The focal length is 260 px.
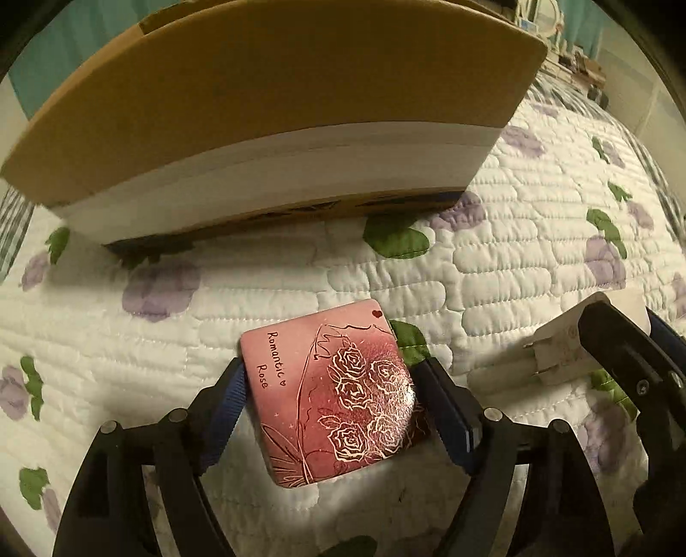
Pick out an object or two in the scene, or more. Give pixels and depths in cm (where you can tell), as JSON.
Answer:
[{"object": "charger", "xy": [570, 347]}, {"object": "pink box", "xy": [336, 400], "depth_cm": 9.5}]

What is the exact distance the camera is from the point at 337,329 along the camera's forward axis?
108 mm

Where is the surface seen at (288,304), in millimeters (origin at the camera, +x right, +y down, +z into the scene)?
(-20, 5, 117)

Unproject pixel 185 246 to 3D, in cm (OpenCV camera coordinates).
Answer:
(-8.2, -2.6, 12.8)

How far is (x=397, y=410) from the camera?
0.308ft

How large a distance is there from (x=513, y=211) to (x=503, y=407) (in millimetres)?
104

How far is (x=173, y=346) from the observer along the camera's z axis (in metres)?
0.105

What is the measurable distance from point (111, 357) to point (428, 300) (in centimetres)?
16.0

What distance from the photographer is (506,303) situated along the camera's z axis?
104mm

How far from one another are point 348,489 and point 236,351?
74 millimetres

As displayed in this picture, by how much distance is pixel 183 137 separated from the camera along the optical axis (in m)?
0.062

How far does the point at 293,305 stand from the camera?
0.117 m

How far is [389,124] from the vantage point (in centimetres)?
7.1

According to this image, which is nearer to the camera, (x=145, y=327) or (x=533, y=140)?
(x=145, y=327)

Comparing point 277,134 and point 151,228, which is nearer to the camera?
point 277,134

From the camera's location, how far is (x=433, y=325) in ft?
0.360

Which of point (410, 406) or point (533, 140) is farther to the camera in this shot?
point (533, 140)

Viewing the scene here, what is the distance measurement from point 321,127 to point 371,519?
0.459 ft
